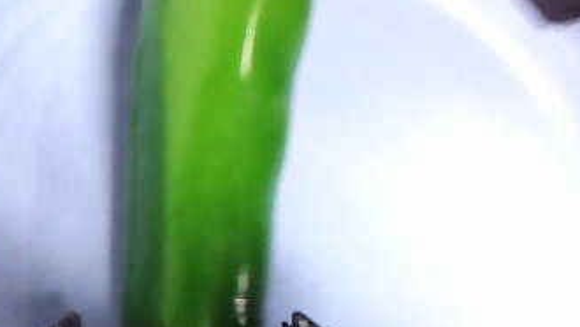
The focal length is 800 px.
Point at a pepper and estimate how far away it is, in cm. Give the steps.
Location: (218, 199)
Edge pixels: (124, 220), (272, 221)
Size in the image = √((272 - 124)² + (221 - 220)²) = 148 px
Actual size ≈ 2.8 cm
Distance from the camera = focal length × actual size / size in the image = 800 × 2.8 / 148 = 15.1 cm
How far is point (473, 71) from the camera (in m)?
0.201
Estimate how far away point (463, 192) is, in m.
0.195
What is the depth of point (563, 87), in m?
0.201
